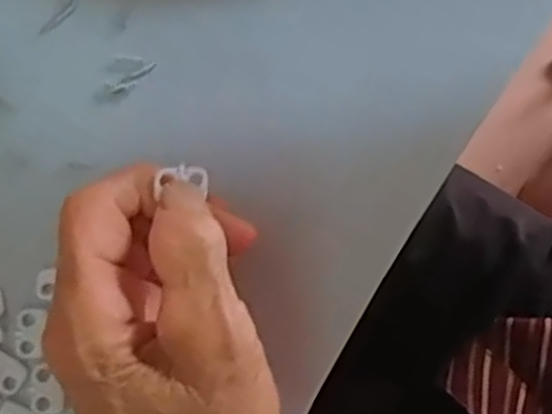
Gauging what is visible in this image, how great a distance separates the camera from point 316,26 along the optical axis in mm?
298

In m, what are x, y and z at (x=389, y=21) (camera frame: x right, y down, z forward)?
(0.047, -0.077, 0.301)

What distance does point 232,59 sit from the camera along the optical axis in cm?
29.6

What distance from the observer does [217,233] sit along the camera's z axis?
0.22m

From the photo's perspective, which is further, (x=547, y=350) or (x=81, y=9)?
(x=547, y=350)

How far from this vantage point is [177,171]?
0.23m

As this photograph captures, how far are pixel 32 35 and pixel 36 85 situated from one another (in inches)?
0.86

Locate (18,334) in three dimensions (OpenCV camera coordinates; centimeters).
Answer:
(-9.7, 4.8, 27.2)

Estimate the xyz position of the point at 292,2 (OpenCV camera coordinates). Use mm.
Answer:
(7, -84, 296)

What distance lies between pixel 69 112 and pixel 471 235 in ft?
0.77

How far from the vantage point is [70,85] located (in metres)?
0.29

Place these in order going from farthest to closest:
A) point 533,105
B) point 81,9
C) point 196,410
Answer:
point 533,105 → point 81,9 → point 196,410

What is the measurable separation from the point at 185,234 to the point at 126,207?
2.7 cm

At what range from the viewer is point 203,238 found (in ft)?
0.70

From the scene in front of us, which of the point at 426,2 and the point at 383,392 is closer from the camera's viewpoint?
the point at 426,2

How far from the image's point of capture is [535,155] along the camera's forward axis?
100.0cm

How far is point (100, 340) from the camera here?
0.21 m

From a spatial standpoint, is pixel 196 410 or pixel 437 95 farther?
pixel 437 95

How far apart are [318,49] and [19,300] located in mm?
155

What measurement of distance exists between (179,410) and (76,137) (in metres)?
0.13

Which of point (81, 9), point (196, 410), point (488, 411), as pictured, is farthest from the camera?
point (488, 411)

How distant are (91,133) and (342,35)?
0.11 m

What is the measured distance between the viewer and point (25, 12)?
0.969ft
